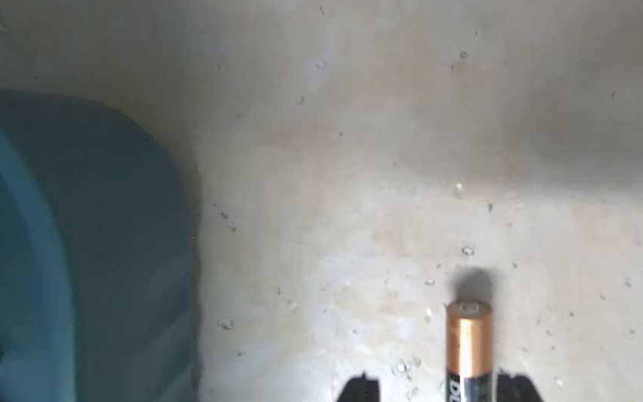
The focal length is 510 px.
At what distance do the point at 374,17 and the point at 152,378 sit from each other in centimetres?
10.7

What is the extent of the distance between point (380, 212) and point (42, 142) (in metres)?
0.088

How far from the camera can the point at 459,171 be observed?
15.0 cm

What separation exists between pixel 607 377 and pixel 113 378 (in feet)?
0.431

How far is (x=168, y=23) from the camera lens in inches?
6.55

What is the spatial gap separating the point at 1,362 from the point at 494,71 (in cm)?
18.5

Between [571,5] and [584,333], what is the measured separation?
0.299 feet

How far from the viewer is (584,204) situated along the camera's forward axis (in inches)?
5.61

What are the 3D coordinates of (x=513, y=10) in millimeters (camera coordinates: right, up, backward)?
(57, 52, -138)

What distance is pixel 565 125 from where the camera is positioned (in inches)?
5.51

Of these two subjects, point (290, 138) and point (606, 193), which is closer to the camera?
point (606, 193)

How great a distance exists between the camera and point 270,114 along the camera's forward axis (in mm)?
163

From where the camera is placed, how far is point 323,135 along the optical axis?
0.159m

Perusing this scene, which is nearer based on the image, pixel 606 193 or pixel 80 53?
pixel 606 193

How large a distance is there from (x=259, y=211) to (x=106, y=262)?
0.182 feet

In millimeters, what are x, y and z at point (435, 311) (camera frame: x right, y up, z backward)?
(36, -31, -160)

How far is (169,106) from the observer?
171mm

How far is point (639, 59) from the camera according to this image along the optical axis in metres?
0.131

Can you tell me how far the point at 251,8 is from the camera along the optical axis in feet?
0.520

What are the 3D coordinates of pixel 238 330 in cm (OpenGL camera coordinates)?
(-2.4, -3.7, -17.8)

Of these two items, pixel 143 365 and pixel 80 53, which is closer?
pixel 143 365

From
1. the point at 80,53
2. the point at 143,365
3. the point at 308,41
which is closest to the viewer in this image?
the point at 143,365

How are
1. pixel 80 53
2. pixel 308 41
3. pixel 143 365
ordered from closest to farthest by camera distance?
pixel 143 365 → pixel 308 41 → pixel 80 53
